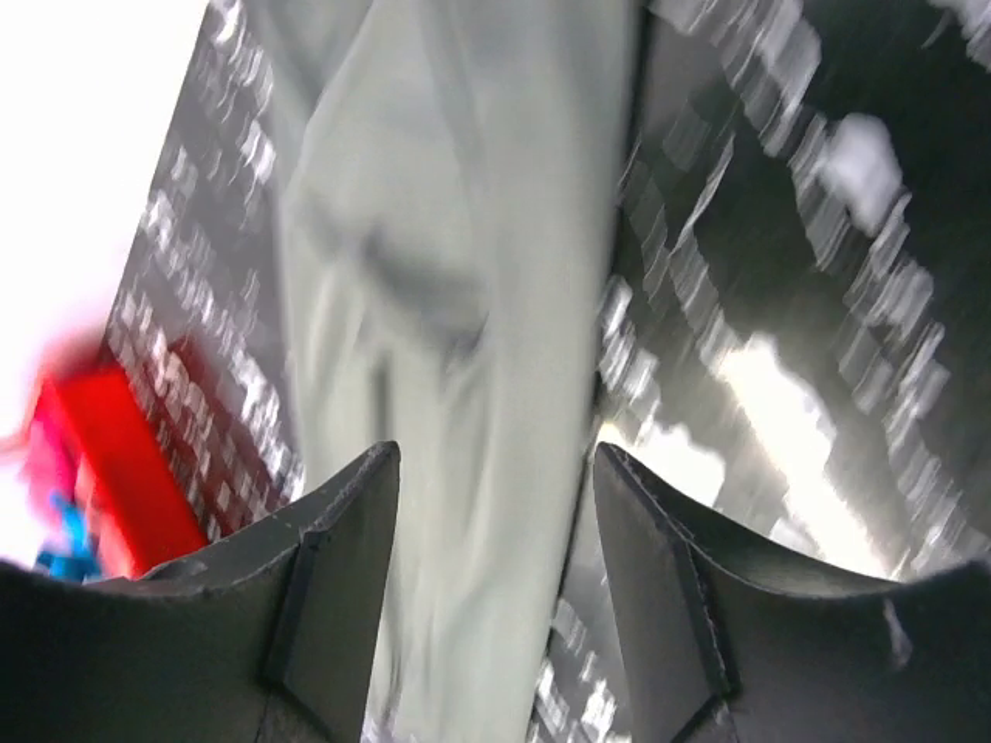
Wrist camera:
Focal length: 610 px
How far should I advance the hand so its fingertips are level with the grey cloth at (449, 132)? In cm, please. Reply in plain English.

About 17.5 centimeters, forward only.

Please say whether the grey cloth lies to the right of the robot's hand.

nope

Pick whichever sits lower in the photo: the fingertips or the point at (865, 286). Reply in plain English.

The fingertips are lower in the photo.

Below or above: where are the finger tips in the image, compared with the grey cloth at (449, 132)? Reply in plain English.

The finger tips appear below the grey cloth at (449, 132) in the image.

